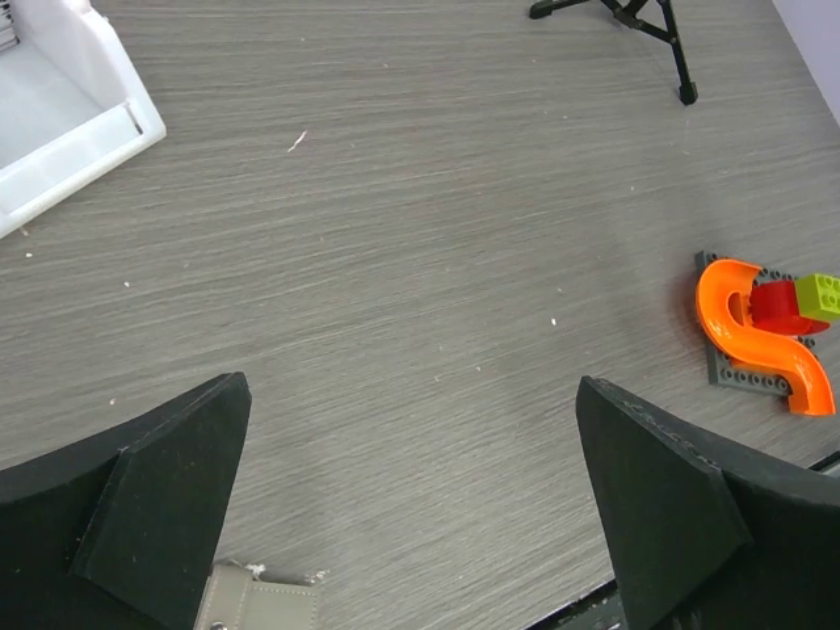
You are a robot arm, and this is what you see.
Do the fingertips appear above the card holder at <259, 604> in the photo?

Yes

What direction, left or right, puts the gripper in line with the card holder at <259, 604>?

Left

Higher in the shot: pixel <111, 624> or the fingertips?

The fingertips

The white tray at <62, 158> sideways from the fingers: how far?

199mm left

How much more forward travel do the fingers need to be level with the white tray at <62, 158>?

191mm

